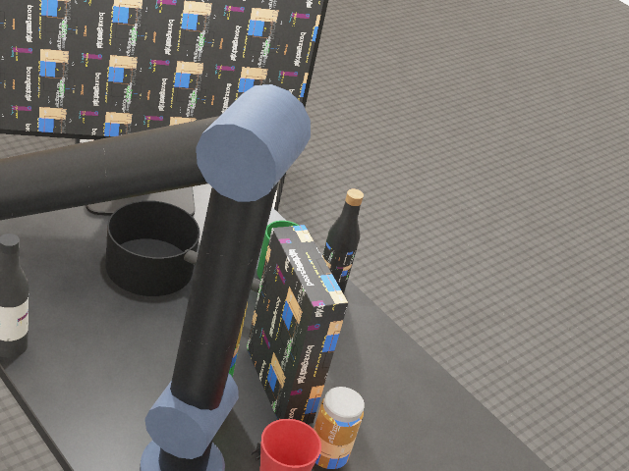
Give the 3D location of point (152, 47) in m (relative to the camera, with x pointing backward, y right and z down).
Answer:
(-1.809, -0.303, -0.352)

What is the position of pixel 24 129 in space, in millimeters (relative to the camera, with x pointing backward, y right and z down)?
(-1874, -563, -207)

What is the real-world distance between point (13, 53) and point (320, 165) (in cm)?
217.8

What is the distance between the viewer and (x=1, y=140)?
3585 millimetres

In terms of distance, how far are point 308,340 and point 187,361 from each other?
0.248 m

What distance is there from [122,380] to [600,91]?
383.5 centimetres

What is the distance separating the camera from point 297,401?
1.566 m

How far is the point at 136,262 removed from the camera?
1733 mm

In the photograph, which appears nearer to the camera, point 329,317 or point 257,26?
point 329,317

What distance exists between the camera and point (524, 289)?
3.494m

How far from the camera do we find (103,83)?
6.038 feet

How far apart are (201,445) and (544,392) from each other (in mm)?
1980

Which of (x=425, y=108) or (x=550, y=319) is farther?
(x=425, y=108)

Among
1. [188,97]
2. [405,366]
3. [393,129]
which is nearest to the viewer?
[405,366]

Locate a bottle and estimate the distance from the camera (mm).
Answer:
(344, 239), 1793 mm

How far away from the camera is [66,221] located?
1.904m

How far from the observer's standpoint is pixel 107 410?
1.559m

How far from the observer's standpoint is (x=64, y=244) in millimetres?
1849

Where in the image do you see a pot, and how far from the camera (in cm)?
[152,239], 190.4 cm
